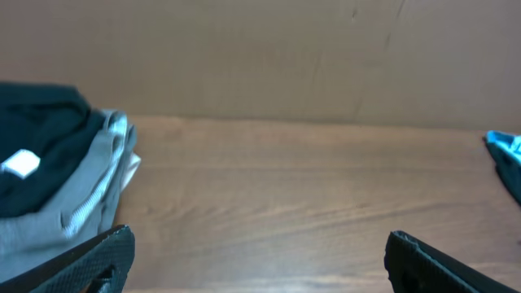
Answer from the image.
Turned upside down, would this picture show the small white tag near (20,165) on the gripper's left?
no
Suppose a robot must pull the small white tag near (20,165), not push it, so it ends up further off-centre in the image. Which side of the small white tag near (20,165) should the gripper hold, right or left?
left
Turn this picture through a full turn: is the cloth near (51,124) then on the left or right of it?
left
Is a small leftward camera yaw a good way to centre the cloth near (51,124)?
yes
